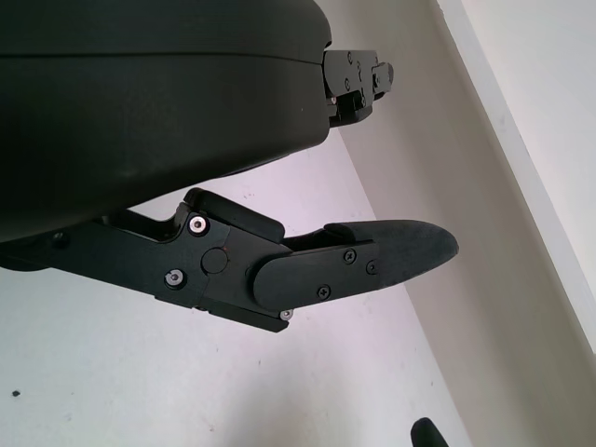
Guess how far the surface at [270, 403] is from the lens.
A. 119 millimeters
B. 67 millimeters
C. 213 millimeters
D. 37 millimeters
C.
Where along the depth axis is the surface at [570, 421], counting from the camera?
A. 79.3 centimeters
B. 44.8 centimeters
B.
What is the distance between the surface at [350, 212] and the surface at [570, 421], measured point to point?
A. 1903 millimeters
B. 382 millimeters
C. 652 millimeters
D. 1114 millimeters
B.
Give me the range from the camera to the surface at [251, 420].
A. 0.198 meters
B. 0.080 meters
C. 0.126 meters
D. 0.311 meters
A.
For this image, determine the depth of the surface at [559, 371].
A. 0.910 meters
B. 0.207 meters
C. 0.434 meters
C.
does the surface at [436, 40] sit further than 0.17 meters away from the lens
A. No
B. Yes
B.
